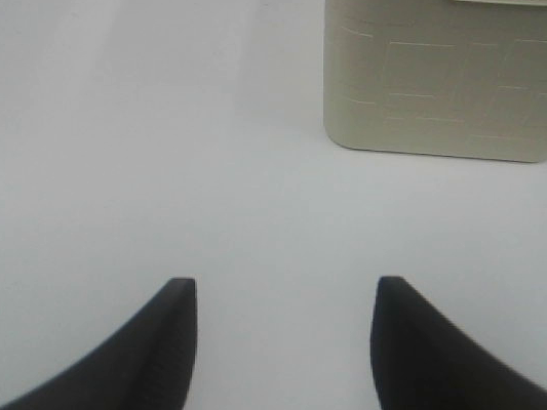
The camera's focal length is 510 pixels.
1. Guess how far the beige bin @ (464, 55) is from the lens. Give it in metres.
Roughly 0.338 metres.
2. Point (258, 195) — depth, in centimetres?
Roughly 41.7 centimetres from the viewpoint.
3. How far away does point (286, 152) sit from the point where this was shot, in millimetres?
Close to 448 millimetres.
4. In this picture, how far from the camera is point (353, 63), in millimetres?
Roughly 358 millimetres.
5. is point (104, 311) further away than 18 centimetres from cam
Yes
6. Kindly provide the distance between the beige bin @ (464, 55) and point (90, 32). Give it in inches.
roughly 16.0 inches
